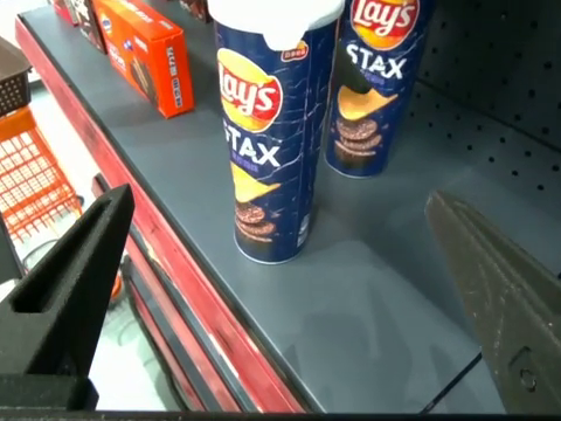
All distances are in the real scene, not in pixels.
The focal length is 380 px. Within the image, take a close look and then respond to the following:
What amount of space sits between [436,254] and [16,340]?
33.6cm

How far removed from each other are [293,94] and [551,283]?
14.6 centimetres

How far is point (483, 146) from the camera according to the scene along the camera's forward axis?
1.284 feet

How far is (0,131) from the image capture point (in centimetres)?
68.0

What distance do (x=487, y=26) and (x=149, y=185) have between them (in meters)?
0.341

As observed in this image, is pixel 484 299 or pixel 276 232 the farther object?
pixel 276 232

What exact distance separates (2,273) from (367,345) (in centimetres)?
42.7

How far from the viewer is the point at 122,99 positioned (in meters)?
0.494

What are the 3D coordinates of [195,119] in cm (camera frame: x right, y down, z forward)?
(-10.1, -11.1, 46.6)

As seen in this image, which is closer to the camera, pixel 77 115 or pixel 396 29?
pixel 396 29

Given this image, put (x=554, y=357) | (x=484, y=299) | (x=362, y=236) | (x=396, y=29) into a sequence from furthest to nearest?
(x=362, y=236) > (x=396, y=29) > (x=484, y=299) > (x=554, y=357)

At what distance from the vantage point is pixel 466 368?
0.938 ft

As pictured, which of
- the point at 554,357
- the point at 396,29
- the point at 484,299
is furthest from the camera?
the point at 396,29

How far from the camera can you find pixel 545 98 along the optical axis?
329 mm

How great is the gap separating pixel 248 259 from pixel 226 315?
0.177 ft

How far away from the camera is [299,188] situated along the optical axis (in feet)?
0.865

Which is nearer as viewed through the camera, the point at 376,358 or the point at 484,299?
the point at 484,299

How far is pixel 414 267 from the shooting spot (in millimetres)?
339

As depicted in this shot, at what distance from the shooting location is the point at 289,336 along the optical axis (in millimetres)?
295

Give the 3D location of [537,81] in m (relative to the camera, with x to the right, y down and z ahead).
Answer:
(0.209, -0.105, 0.327)

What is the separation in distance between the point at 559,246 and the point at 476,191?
83 mm

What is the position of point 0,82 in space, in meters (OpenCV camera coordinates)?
(-0.480, -0.220, 0.638)

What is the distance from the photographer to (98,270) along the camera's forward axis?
0.094 m
